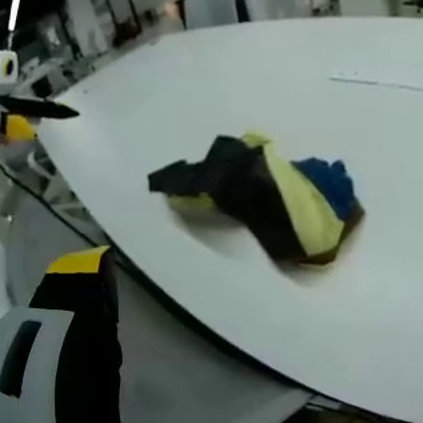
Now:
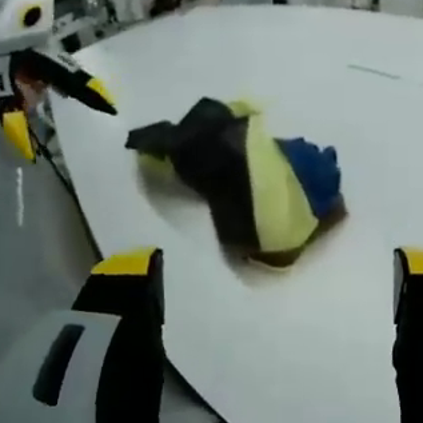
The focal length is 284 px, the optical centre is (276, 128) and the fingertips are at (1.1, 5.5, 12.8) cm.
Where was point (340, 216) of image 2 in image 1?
[359, 215]
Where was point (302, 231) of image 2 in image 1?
[333, 234]
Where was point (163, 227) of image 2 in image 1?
[213, 255]
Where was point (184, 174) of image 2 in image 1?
[223, 206]
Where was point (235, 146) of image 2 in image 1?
[260, 174]
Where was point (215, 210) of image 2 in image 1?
[256, 231]
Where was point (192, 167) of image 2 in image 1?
[227, 199]
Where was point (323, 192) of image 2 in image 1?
[342, 199]
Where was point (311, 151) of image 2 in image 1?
[323, 167]
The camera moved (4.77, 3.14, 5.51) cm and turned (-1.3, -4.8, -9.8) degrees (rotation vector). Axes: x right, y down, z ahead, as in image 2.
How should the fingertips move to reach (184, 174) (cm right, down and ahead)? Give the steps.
In image 1: (223, 206)
Lens distortion: small
Without the rotation = (223, 206) rotated by (1.3, 4.8, 9.8) degrees = (236, 190)
Shift in x = 236 - 184 = 52 px
Pixels from centre = 236 - 276 = -40 px
Depth = (focal length * move right - pixels from centre * move ahead) / shift = (284 * 4.77 - (-40) * 5.51) / 52 = (1354.68 - (-220.4)) / 52 = 1575.08 / 52 = 30.3 cm
Right of the camera ≈ -10.1 cm
Down from the camera ≈ 5.1 cm
Offset = (right, down, depth) - fingertips = (-10.1, 5.1, 30.3) - (1.1, 5.5, 12.8) = (-11.2, -0.4, 17.5) cm
Would the fingertips close on that exact spot? no
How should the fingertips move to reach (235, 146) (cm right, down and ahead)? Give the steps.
In image 1: (260, 174)
Lens distortion: small
Without the rotation = (260, 174) rotated by (1.3, 4.8, 9.8) degrees = (277, 166)
Shift in x = 277 - 235 = 42 px
Pixels from centre = 277 - 276 = 1 px
Depth = (focal length * move right - pixels from centre * move ahead) / shift = (284 * 4.77 - 1 * 5.51) / 42 = (1354.68 - 5.51) / 42 = 1349.17 / 42 = 32.1 cm
Right of the camera = (x - centre x) * depth / focal length = (235 - 276) * 32.1 / 284 = -4.6 cm
Down from the camera = (y - centre y) * depth / focal length = (146 - 128) * 32.1 / 284 = 2.0 cm
Offset = (right, down, depth) - fingertips = (-4.6, 2.0, 32.1) - (1.1, 5.5, 12.8) = (-5.7, -3.5, 19.3) cm
Would the fingertips close on that exact spot? no
